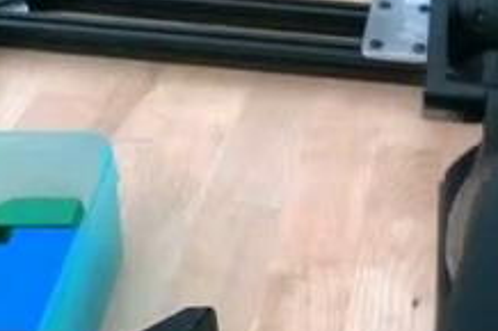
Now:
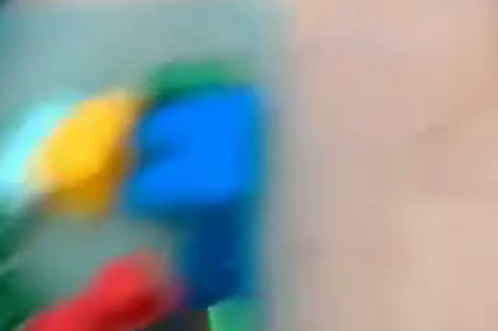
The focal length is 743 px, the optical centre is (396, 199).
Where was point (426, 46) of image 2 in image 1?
[286, 204]
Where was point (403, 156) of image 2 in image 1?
[239, 308]
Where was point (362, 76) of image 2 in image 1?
[215, 229]
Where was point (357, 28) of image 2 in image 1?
[222, 184]
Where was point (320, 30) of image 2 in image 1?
[185, 184]
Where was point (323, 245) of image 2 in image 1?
out of view
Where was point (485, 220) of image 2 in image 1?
out of view
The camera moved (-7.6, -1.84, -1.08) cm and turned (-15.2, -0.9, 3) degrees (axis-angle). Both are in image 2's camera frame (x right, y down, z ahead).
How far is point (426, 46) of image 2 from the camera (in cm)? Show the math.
Same point in image 1: (286, 204)
Lens distortion: small
With the camera's turn undone = (286, 204) rotated by (15.2, 0.9, -3) degrees = (290, 9)
Parallax in x = 290 - 426 = -136 px
Pixels from centre = 290 - 396 = -106 px
Depth = (focal length · move right - pixels from centre · move ahead) / parallax = (743 · (-7.6) - (-106) · (-1.08)) / (-136) = (-5646.8 - 114.48) / (-136) = -5761.28 / (-136) = 42.4 cm
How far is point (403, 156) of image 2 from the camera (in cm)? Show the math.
Same point in image 1: (239, 308)
Lens distortion: small
With the camera's turn undone = (239, 308) rotated by (15.2, 0.9, -3) degrees = (253, 117)
Parallax in x = 253 - 403 = -150 px
Pixels from centre = 253 - 396 = -143 px
Depth = (focal length · move right - pixels from centre · move ahead) / parallax = (743 · (-7.6) - (-143) · (-1.08)) / (-150) = (-5646.8 - 154.44) / (-150) = -5801.24 / (-150) = 38.7 cm
